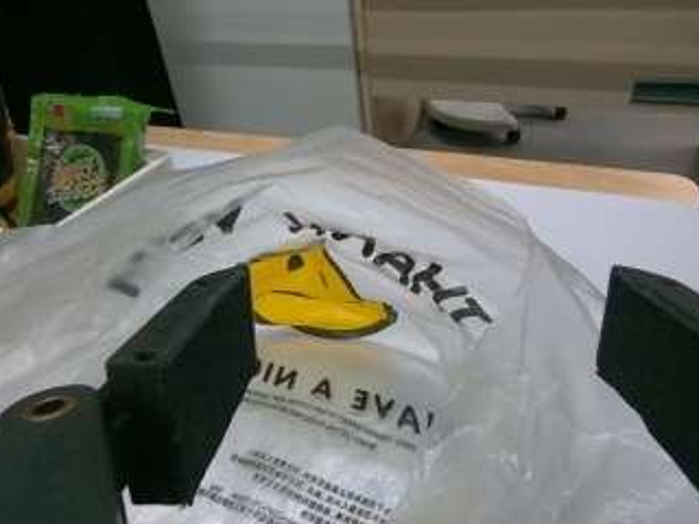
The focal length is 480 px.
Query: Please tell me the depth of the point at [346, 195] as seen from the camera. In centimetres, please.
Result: Roughly 22.7cm.
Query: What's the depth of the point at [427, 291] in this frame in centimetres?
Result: Roughly 22.8cm.
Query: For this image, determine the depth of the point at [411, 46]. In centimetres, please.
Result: Roughly 141.3cm.
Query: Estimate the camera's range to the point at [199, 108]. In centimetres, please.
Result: Roughly 178.7cm.
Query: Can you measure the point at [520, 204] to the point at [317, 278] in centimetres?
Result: Roughly 22.0cm.
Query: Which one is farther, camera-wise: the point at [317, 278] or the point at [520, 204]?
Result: The point at [520, 204].
